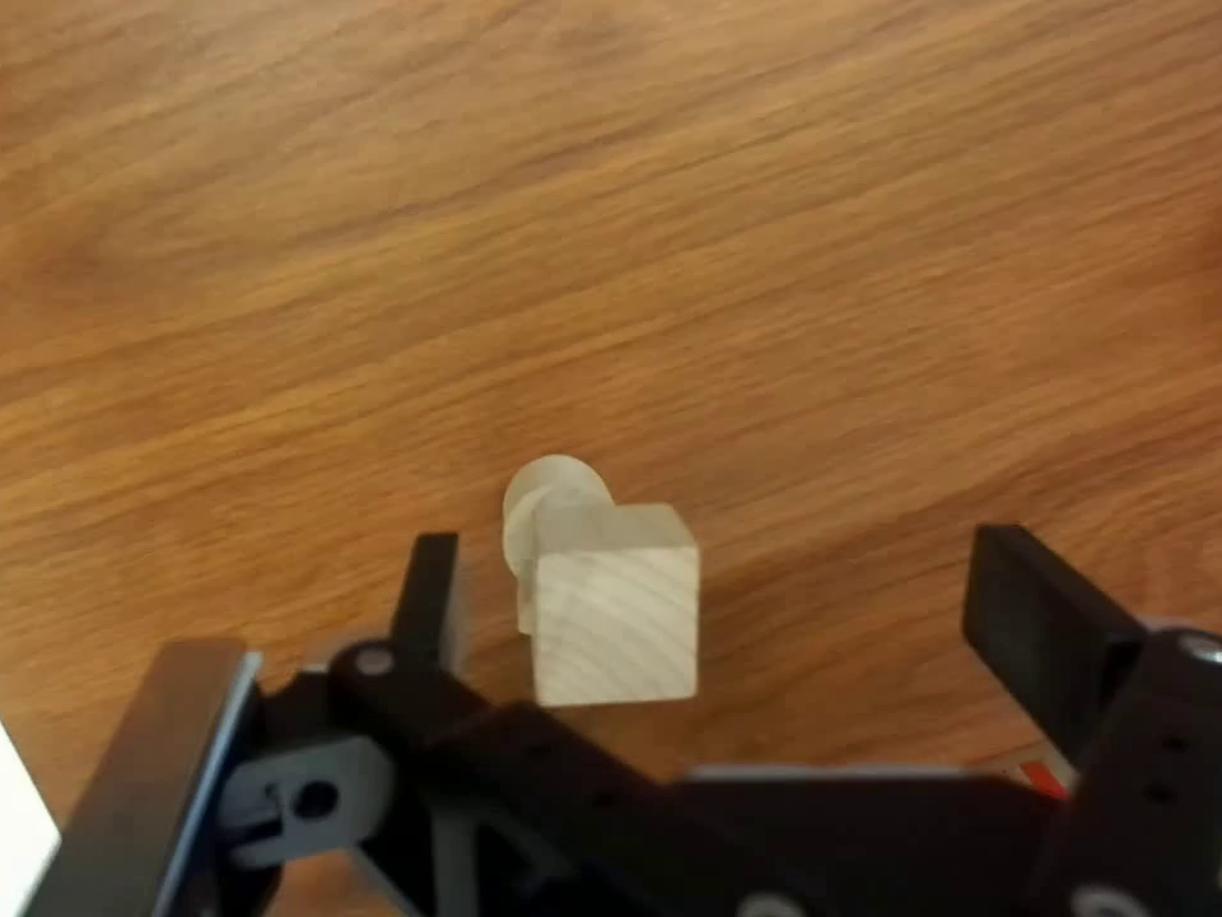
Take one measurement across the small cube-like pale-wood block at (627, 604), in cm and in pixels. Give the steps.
True size ≈ 3.2 cm
Edges: (533, 604), (696, 604)
Size in the image = 696 - 533 = 163 px
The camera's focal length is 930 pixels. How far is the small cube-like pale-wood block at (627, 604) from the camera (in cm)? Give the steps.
Distance from the camera = focal length × true size / size in the image = 930 × 3.2 / 163 = 18.3 cm
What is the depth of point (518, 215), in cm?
23.2
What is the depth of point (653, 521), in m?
0.201
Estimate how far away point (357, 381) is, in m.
0.239
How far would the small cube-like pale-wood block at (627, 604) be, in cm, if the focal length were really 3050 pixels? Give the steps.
Distance from the camera = focal length × true size / size in the image = 3050 × 3.2 / 163 = 59.9 cm
